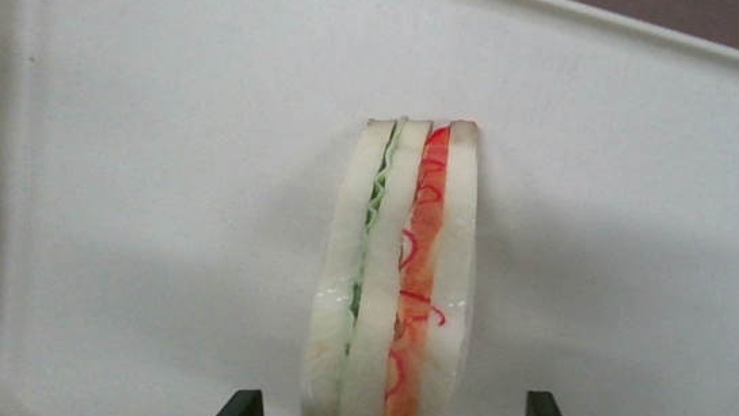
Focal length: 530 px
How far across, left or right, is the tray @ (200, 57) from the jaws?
Left: 8.5 cm.
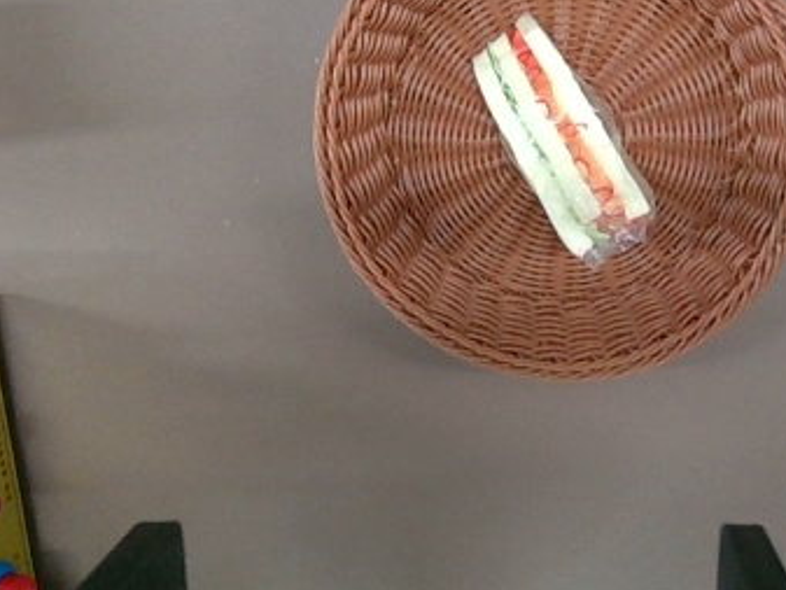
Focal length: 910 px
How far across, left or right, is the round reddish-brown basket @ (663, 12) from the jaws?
Right: 9.6 cm.
